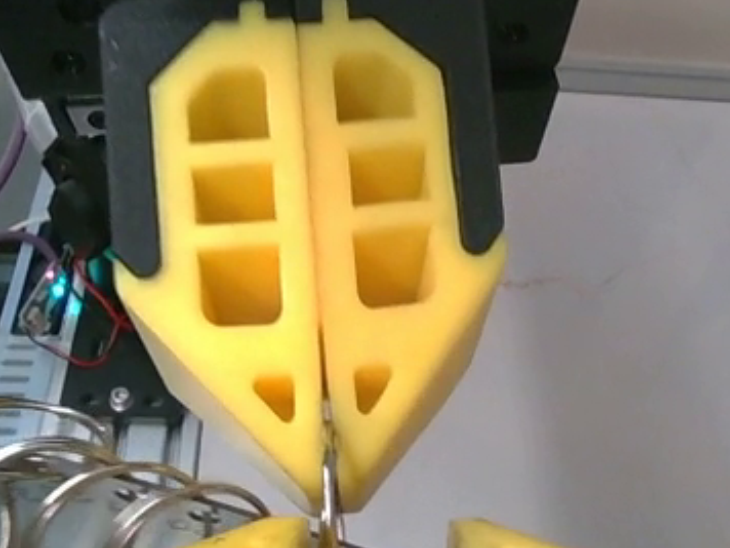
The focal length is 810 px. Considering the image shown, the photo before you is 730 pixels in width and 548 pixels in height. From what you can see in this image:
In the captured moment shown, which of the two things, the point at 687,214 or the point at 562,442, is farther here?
the point at 687,214

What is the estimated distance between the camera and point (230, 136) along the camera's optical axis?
4.47 inches

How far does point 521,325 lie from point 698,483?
141 millimetres

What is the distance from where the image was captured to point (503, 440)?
0.48 m

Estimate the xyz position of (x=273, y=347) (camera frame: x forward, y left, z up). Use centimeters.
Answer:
(10.0, 1.1, -0.9)

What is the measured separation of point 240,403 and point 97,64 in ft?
0.23

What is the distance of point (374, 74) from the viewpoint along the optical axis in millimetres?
111

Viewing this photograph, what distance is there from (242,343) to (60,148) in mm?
324

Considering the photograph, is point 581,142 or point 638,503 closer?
point 638,503

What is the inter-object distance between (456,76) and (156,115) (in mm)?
40

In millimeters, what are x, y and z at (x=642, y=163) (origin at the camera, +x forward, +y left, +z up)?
(627, -217, 87)

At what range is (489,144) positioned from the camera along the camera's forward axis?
0.11 m

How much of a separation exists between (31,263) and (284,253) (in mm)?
464

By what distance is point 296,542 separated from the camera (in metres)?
0.08

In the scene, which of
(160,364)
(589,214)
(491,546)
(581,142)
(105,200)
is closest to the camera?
(491,546)

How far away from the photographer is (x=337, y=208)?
10.4 cm

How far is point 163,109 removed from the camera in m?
0.10

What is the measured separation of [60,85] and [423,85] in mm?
69

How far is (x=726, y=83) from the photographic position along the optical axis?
2.435 feet

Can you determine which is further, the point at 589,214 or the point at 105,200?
the point at 589,214

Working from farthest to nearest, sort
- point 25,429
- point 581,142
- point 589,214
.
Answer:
point 581,142 → point 589,214 → point 25,429

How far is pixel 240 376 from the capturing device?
0.10 meters

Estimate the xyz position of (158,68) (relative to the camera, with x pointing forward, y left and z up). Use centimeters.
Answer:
(10.7, 2.7, 2.7)
